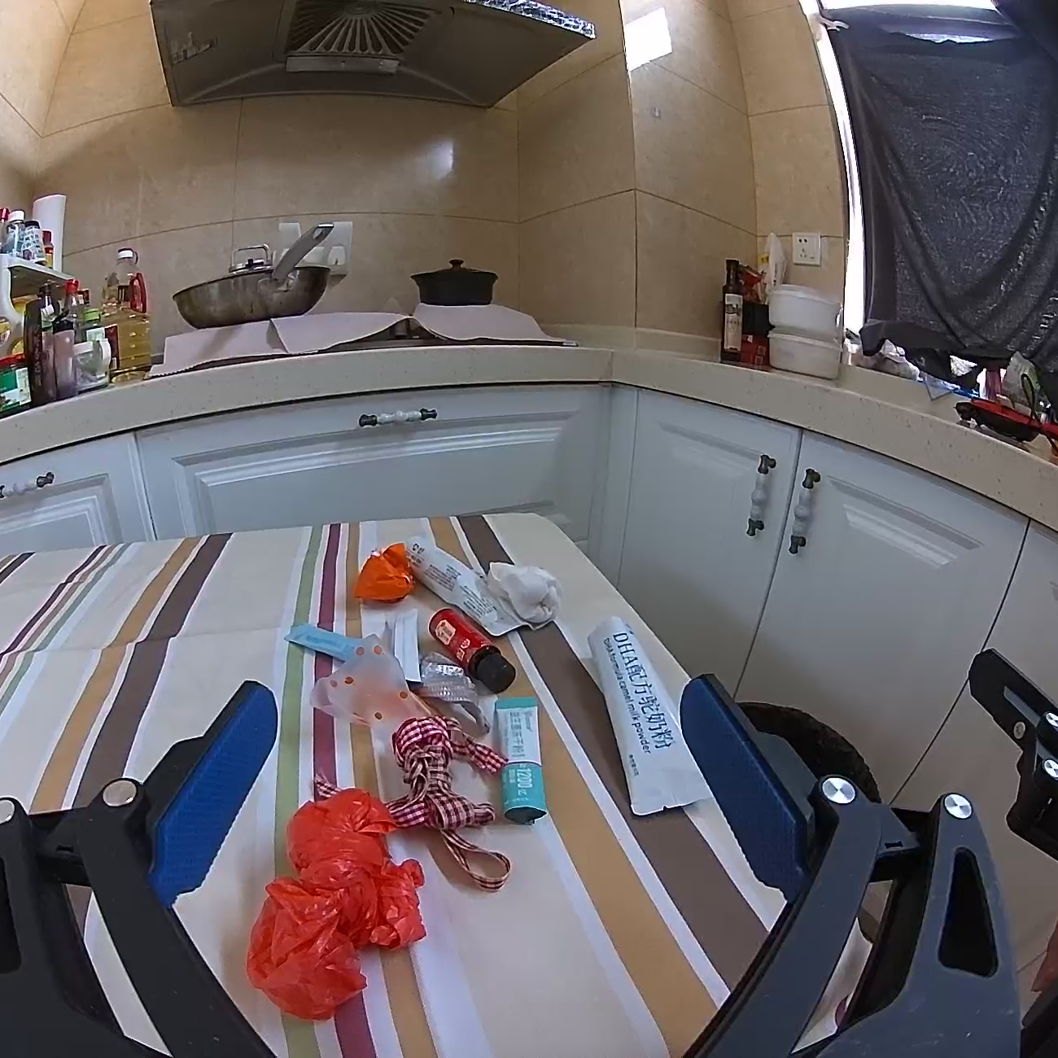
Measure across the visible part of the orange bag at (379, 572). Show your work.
True span ~ 3.8 cm
Edges: (374, 553), (388, 601)
Apparent span = sqrt((388 - 374)**2 + (601 - 553)**2) = 50 px
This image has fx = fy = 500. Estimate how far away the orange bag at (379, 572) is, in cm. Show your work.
Depth = focal length * true span / apparent span = 500 * 3.8 / 50 = 38.0 cm
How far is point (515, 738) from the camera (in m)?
0.243
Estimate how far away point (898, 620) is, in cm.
44.8
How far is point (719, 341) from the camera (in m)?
1.011
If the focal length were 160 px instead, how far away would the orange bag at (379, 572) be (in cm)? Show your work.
Depth = focal length * true span / apparent span = 160 * 3.8 / 50 = 12.2 cm
